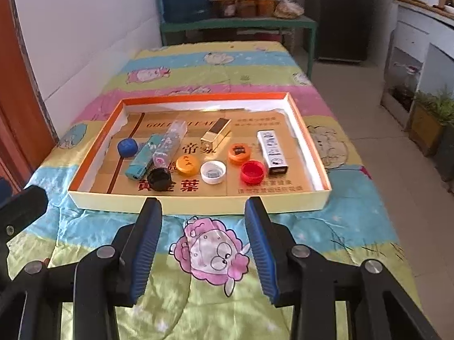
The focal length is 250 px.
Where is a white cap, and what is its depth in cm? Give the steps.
Location: (213, 172)
Edges: (200, 172), (225, 172)
Size in the image = 225 - 200 = 25 px
Real size ≈ 3.2 cm
Distance from the camera = focal length · real size / size in the image = 250 · 3.2 / 25 = 32.0 cm
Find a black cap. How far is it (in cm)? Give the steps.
Location: (160, 179)
Edges: (146, 179), (172, 179)
Size in the image = 172 - 146 = 26 px
Real size ≈ 3.2 cm
Distance from the camera = focal length · real size / size in the image = 250 · 3.2 / 26 = 30.8 cm
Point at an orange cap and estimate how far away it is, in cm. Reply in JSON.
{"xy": [188, 165], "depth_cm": 31.1}
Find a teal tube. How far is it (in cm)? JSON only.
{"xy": [143, 158], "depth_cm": 32.6}
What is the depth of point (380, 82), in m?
1.718
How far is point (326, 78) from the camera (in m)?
1.784
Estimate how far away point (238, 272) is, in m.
0.206
